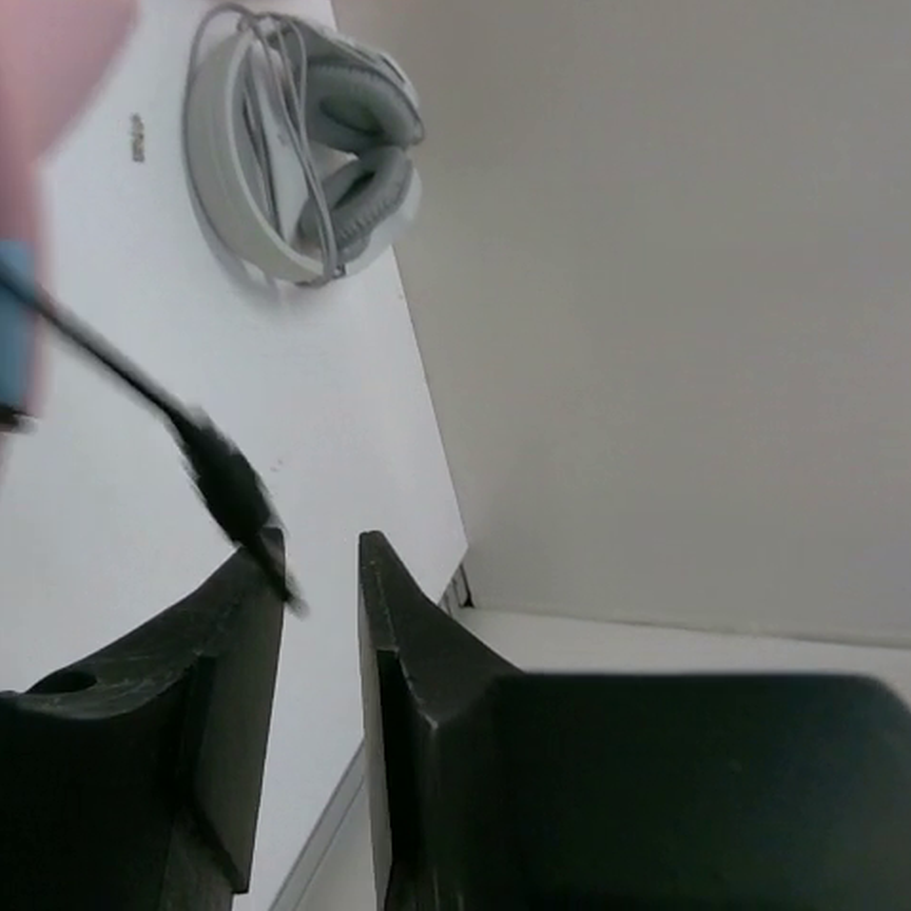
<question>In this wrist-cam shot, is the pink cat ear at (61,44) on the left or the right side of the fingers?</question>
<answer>left</answer>
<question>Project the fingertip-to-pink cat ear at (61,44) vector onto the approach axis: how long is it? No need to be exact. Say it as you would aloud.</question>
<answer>four centimetres</answer>
